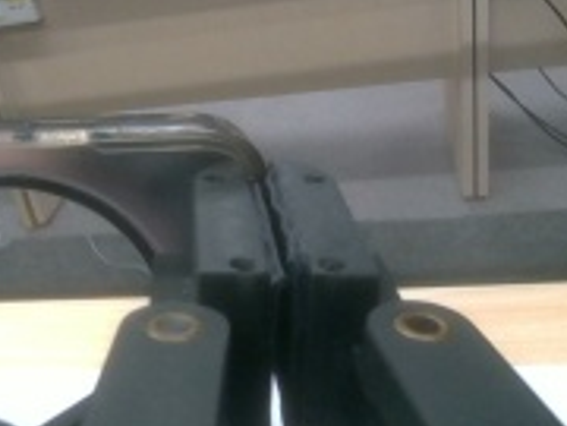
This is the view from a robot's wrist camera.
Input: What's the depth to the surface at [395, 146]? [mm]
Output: Roughly 2064 millimetres
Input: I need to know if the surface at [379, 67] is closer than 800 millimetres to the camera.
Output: Nope
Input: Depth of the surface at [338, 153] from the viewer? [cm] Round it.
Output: Roughly 208 centimetres
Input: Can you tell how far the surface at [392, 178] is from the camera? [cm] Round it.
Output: Roughly 191 centimetres
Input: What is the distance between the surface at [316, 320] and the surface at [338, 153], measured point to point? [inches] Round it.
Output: Roughly 79 inches
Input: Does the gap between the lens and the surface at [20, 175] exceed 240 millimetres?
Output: Nope
